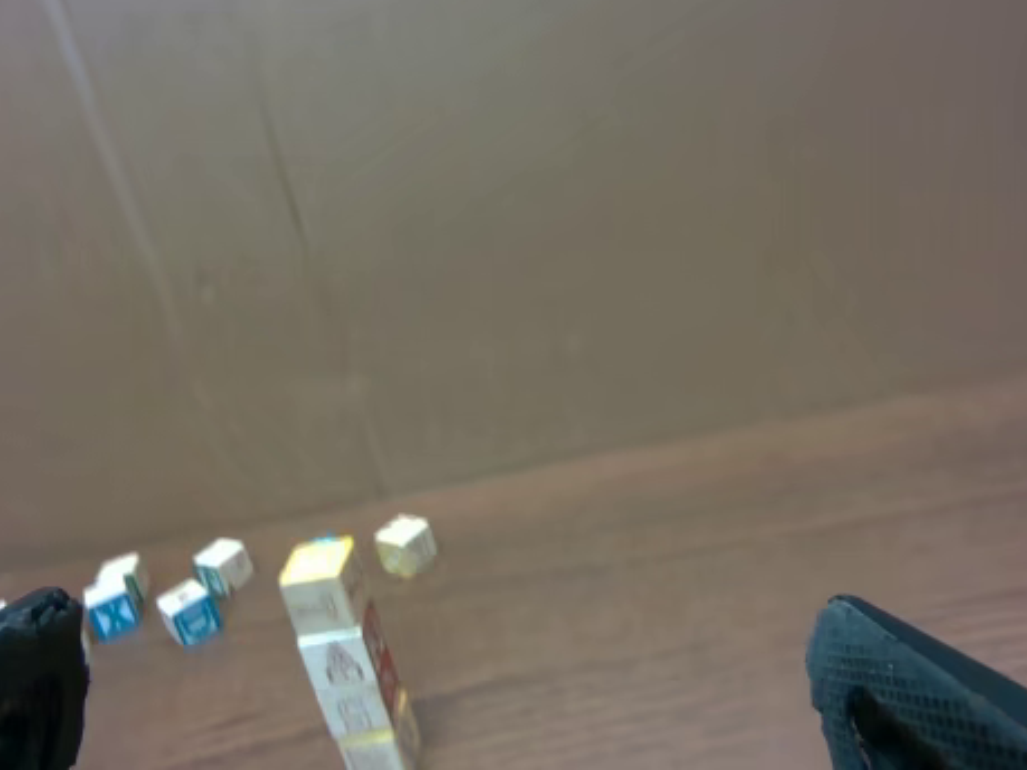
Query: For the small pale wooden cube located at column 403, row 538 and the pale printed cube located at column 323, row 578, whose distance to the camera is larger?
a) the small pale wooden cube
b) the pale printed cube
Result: a
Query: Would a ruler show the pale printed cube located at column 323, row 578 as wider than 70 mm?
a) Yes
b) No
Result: b
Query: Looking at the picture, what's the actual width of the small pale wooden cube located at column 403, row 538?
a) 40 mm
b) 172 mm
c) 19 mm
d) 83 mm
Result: a
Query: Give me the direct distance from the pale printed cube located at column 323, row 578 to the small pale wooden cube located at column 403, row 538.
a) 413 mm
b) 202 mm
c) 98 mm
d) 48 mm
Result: b
